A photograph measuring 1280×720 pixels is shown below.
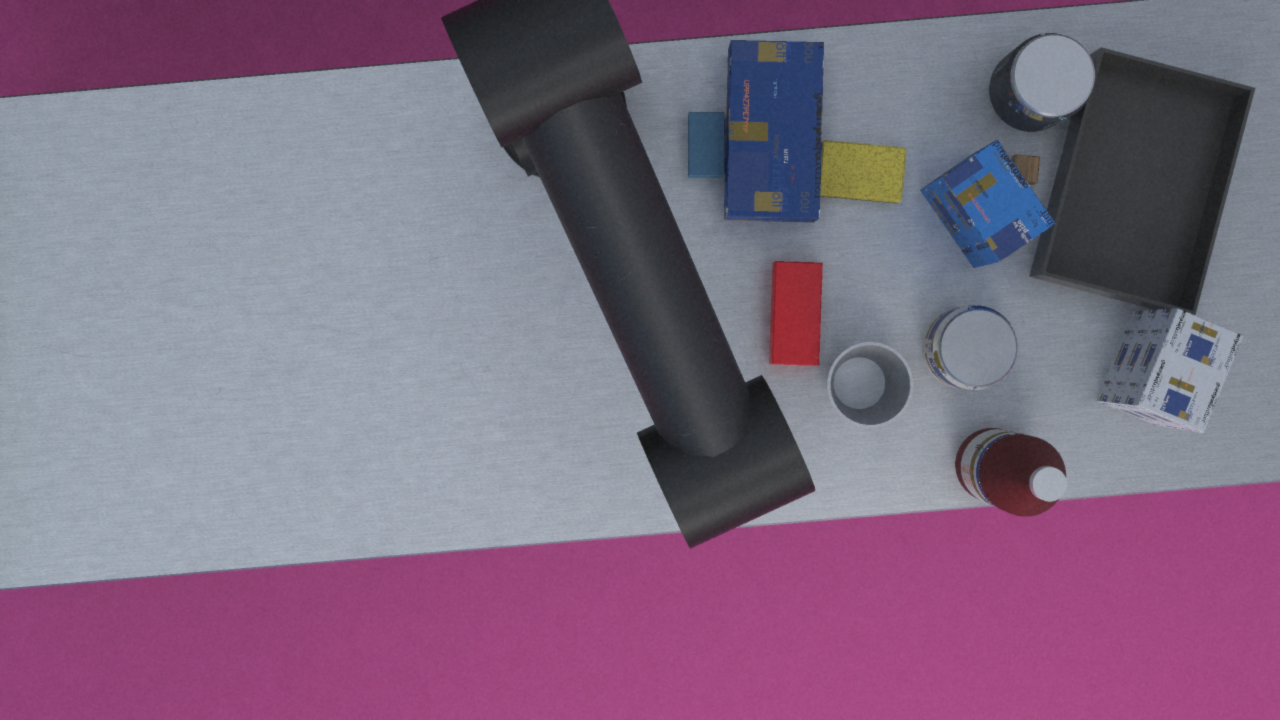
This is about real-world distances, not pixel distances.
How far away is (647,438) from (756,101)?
52.4cm

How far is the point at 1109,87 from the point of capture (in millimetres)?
2115

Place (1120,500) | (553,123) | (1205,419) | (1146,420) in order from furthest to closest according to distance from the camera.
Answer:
(1120,500)
(1146,420)
(1205,419)
(553,123)

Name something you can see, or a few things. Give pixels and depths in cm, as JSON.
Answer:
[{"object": "cup", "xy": [870, 385], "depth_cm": 211.6}, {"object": "box", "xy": [773, 131], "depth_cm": 204.9}]

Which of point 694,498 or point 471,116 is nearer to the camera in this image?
point 694,498

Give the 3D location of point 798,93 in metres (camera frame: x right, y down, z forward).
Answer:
(0.157, -0.264, 2.048)

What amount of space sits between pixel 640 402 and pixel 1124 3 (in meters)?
0.642

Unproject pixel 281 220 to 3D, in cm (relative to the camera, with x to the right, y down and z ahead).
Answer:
(-36.7, -14.3, 212.0)

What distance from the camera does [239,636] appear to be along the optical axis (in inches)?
107.70

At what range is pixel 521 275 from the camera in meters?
2.120

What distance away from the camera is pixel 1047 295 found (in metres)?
2.120

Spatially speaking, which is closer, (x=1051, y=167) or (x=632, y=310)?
(x=632, y=310)

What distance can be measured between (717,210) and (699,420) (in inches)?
21.81

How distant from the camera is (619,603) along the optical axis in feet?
8.972

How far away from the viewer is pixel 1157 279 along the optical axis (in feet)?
6.943

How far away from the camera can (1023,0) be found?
272.9 cm

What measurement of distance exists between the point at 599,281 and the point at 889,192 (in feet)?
2.037

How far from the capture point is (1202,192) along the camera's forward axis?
2.116 metres
